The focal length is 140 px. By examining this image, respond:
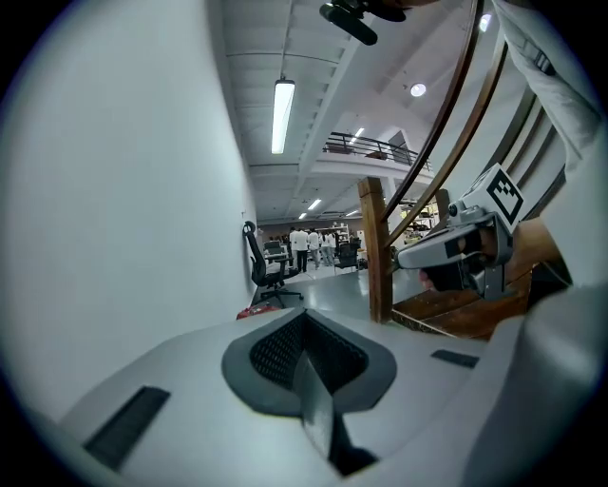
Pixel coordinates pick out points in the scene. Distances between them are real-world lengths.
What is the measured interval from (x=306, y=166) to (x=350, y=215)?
130.26 inches

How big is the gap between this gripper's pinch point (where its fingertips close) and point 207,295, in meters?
0.802

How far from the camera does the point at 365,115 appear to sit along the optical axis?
125.87 inches

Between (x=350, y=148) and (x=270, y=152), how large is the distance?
94.59 inches

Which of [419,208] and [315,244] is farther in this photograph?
[315,244]

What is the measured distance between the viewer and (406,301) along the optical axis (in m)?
0.989

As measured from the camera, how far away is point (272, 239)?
5.900 metres

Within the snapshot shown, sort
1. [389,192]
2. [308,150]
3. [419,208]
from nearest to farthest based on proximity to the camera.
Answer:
[419,208] < [308,150] < [389,192]

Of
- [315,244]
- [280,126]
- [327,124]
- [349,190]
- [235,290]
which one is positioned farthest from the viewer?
[315,244]

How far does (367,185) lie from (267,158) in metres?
2.366

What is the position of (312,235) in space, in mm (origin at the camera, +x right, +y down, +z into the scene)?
(321, -200, 5563)

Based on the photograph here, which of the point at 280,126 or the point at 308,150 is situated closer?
the point at 280,126

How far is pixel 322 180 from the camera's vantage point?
13.126ft

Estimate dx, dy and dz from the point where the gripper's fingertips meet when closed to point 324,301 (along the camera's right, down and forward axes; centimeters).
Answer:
(27.2, 77.0, 174.5)

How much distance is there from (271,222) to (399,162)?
206.26 inches

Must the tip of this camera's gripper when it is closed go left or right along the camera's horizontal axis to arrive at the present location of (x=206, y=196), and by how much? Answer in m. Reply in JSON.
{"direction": "left", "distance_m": 0.611}

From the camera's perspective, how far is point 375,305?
3.869 feet

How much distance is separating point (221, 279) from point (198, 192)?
1.931ft

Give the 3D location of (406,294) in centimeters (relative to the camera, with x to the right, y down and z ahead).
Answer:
(140.9, 74.4, 166.9)

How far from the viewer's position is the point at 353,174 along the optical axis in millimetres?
3372

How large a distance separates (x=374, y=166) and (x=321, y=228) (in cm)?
315.9

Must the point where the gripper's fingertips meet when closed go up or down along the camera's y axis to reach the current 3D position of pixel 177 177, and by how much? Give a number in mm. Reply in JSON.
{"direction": "up", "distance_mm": 318}

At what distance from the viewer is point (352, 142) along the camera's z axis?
3530 mm

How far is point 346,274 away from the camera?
3325mm

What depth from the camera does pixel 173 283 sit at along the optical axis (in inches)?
15.88

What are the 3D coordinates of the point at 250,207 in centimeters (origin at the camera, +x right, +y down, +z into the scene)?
(-110.4, -67.6, 282.7)

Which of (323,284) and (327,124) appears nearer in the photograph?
(327,124)
